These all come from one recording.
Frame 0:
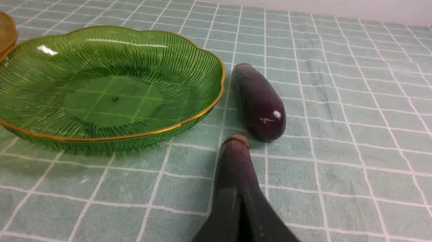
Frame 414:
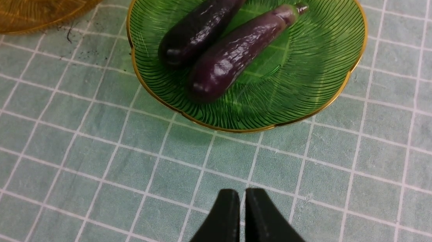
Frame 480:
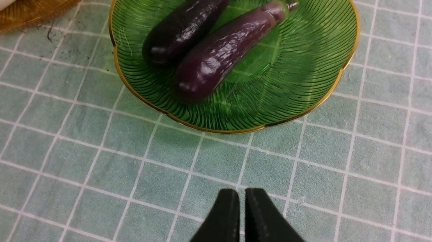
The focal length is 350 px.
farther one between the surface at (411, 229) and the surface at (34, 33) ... the surface at (34, 33)
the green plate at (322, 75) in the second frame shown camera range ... 37.5cm
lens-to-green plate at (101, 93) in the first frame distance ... 41.2cm
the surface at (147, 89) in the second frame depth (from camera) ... 35.2cm
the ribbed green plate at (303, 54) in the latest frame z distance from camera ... 37.8cm
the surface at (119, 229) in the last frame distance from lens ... 32.7cm
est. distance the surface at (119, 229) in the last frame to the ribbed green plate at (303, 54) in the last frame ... 25.5cm
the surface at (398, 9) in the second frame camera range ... 40.6cm
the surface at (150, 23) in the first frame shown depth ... 61.3cm
